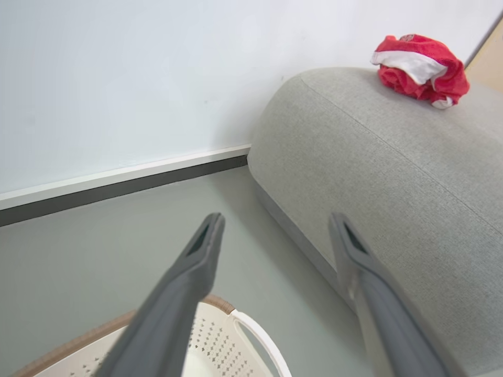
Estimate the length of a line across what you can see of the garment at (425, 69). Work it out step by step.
Real size: about 16.0 cm
Endpoints: (376, 50), (469, 87)
Size in the image = sqrt((469 - 376)^2 + (87 - 50)^2) = 100 px
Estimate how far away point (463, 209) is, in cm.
30.8
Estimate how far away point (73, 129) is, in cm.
40.9
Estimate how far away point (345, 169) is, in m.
0.385
